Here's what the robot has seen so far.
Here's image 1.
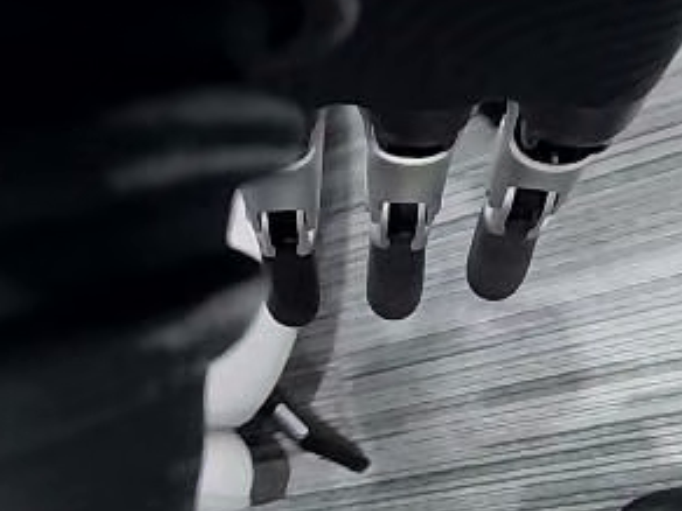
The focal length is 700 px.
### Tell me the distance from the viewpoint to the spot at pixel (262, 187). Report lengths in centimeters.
Roughly 10.7 cm.

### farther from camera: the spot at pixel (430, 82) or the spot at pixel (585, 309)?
The spot at pixel (585, 309).

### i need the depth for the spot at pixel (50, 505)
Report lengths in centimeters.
Roughly 5.3 cm.

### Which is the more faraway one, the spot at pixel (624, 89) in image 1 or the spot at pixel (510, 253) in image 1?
The spot at pixel (510, 253) in image 1.

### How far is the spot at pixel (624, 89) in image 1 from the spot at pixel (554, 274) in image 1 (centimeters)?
Roughly 53.9 cm.

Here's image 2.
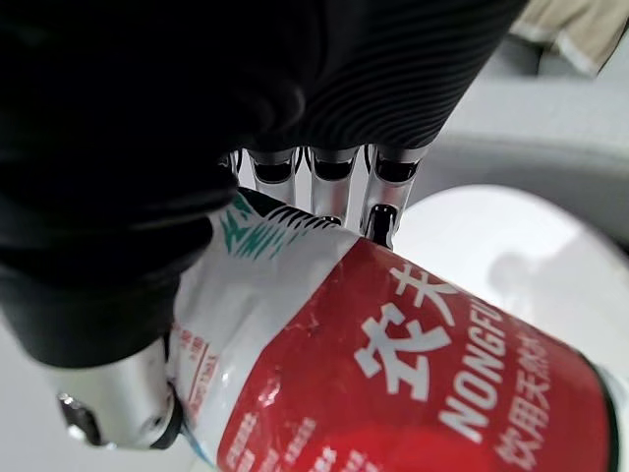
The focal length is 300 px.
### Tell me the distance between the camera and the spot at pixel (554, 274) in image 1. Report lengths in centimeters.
Roughly 60.1 cm.

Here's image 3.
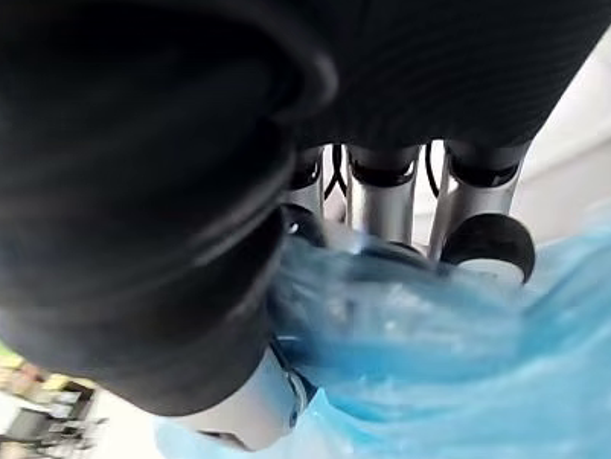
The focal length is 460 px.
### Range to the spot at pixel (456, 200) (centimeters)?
Roughly 10.7 cm.

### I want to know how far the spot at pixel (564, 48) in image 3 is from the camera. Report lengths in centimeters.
Roughly 6.7 cm.

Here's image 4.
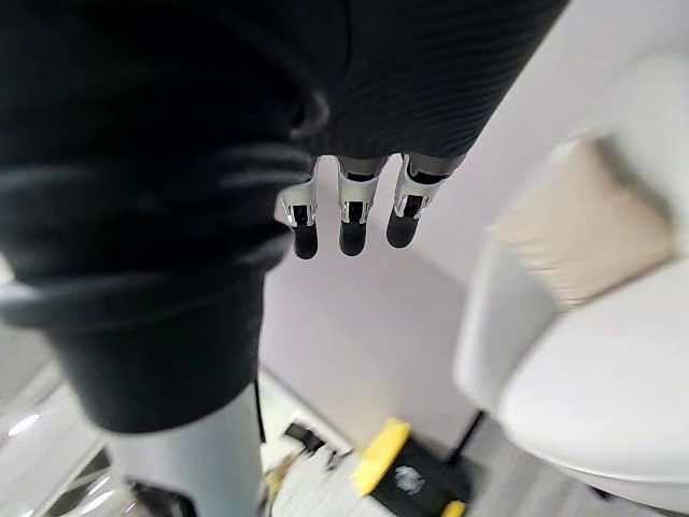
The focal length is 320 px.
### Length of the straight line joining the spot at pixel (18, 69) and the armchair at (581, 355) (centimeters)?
Roughly 89.7 cm.

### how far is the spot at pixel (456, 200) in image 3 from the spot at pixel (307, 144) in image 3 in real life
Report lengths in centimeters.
Roughly 4.6 cm.

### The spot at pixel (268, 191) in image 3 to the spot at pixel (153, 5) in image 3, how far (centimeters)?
Roughly 2.5 cm.

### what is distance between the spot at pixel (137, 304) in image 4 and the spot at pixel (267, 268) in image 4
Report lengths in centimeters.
Roughly 2.4 cm.

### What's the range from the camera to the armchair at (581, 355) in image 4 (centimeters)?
Roughly 69.7 cm.

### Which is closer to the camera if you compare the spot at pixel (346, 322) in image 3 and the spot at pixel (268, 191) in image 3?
The spot at pixel (268, 191) in image 3.

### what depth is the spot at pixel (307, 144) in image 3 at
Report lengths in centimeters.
Roughly 7.7 cm.

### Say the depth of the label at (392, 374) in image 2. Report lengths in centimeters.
Roughly 6.6 cm.

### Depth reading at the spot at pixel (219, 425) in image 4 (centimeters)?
Roughly 6.7 cm.

